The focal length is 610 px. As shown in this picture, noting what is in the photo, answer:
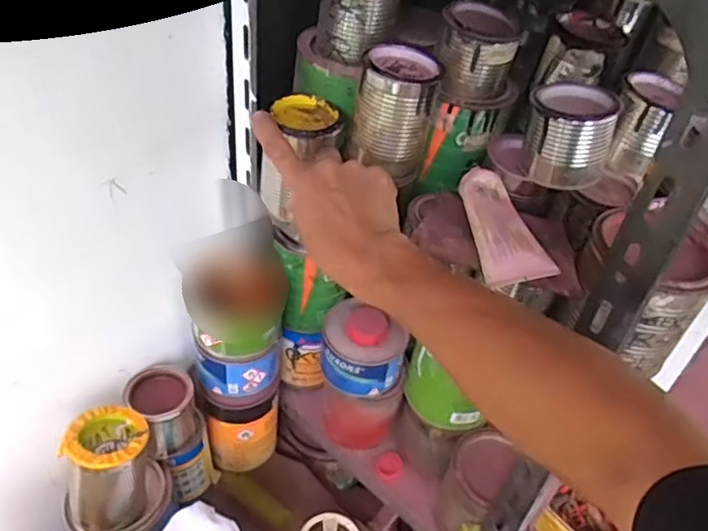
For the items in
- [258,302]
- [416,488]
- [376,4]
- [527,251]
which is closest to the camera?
[527,251]

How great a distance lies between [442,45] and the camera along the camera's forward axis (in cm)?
55.9

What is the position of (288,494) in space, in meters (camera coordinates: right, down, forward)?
(-0.086, 0.301, 0.805)

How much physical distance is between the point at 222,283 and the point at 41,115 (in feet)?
0.810

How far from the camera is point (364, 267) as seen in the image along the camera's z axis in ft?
1.484

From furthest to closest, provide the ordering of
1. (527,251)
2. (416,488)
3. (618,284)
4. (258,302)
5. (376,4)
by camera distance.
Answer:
(416,488), (258,302), (376,4), (527,251), (618,284)

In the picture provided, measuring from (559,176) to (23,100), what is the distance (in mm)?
426

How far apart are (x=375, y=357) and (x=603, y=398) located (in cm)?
35.4

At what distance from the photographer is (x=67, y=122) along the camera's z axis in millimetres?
471

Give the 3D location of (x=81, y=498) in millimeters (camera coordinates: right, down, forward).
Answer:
(-271, 232, 607)

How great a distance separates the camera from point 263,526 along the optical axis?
76.9cm

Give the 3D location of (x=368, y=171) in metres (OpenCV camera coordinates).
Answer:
(0.011, -0.075, 0.490)

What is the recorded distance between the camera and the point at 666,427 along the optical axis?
0.323m

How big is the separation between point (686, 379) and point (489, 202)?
172.7cm

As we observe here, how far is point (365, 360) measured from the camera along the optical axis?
67.3 cm

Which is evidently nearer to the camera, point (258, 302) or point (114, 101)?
point (114, 101)

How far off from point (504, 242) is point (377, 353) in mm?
231

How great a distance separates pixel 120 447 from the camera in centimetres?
58.8

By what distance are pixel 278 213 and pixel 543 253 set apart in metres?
0.266

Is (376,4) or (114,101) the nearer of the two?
(114,101)

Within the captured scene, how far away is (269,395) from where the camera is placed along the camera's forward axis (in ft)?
2.422

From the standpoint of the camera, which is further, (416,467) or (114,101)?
(416,467)

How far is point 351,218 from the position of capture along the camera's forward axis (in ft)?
1.550
